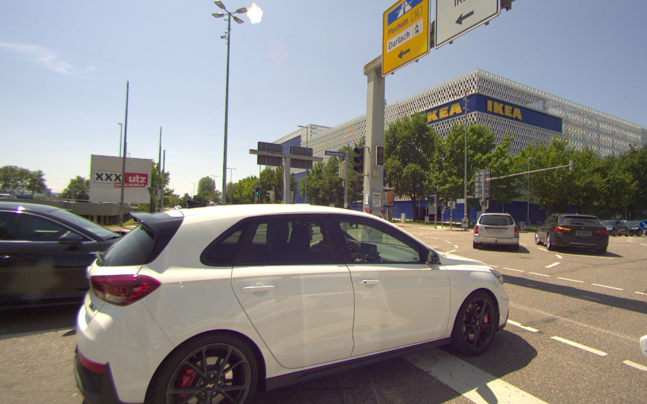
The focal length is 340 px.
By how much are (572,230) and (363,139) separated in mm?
8624

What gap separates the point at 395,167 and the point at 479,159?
47.6ft

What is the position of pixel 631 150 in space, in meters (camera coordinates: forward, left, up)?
(68.04, -61.39, 9.95)

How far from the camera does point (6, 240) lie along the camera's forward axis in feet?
15.7

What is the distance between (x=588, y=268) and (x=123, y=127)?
30814mm

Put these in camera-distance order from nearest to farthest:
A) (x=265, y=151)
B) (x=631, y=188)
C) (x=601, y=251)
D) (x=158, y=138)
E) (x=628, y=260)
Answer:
(x=628, y=260) < (x=601, y=251) < (x=265, y=151) < (x=158, y=138) < (x=631, y=188)

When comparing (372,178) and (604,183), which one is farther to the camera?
(604,183)

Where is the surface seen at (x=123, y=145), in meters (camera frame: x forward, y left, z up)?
(27.88, 16.26, 4.44)

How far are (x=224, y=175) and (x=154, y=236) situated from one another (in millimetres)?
21289

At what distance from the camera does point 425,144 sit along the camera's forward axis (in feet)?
196

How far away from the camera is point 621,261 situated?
10.0m

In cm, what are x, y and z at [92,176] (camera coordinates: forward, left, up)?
(3170, 2136, 223)

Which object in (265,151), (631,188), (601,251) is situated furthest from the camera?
(631,188)

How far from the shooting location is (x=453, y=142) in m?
51.2

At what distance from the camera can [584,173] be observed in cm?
5007

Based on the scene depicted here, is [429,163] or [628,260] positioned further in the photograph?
[429,163]

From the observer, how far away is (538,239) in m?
16.2

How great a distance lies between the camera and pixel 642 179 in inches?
2528

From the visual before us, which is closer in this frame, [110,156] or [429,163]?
[110,156]

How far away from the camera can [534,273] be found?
7.83 metres

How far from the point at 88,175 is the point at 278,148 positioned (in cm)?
1845

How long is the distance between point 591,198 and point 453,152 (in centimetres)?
3395

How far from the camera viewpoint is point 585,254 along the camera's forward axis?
38.1 ft
